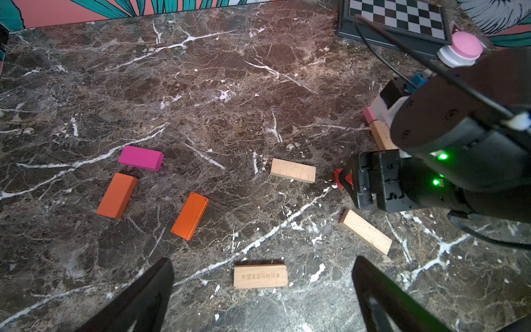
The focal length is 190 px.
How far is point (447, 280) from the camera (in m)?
0.29
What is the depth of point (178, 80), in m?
0.37
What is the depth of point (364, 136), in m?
0.36
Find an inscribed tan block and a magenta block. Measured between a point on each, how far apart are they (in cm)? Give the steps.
Inscribed tan block: at (260, 276), depth ≈ 25.6 cm
Magenta block: at (140, 157), depth ≈ 30.0 cm
Offset across the image ≈ 24.7 cm
Depth offset = 30.0 - 25.6 = 4.4 cm
Distance = √(offset across the image² + depth offset²) = √(24.7² + 4.4²) = 25.1 cm
